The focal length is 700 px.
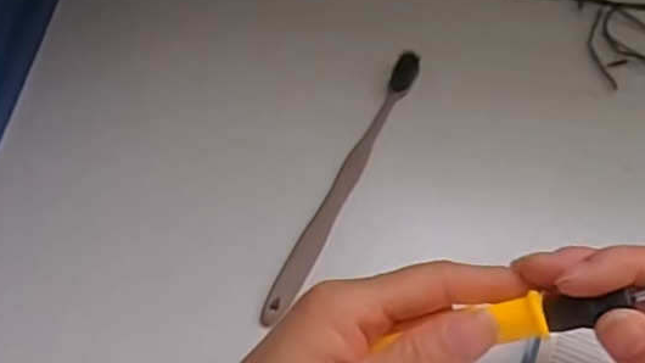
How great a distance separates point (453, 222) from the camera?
373 millimetres

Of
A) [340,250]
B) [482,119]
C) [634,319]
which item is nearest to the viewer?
[634,319]

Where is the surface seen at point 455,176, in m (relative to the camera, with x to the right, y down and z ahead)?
(0.074, -0.003, 0.384)

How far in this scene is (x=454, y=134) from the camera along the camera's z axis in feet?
1.286

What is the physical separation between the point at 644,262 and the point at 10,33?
13.13 inches

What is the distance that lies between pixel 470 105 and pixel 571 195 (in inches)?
3.00

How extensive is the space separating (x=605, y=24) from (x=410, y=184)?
6.34 inches

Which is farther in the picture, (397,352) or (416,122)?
(416,122)

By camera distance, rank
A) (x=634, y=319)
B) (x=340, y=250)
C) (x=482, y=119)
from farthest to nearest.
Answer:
(x=482, y=119)
(x=340, y=250)
(x=634, y=319)

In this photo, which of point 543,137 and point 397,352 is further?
point 543,137

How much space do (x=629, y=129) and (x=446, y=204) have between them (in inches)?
4.51

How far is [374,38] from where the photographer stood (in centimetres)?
42.5

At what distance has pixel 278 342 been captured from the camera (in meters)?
0.252

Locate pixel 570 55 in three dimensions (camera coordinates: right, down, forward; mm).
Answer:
(148, -75, 411)

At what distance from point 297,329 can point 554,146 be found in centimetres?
21.1

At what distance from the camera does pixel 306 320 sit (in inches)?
9.83

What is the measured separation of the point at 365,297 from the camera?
25.1 centimetres

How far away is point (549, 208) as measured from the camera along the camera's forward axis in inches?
14.79

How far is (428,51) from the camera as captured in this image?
415 millimetres

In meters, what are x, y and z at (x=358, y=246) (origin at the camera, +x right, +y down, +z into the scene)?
(0.019, 0.034, 0.362)

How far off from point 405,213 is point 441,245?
25mm

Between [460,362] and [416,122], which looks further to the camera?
[416,122]

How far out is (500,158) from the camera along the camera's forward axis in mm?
389
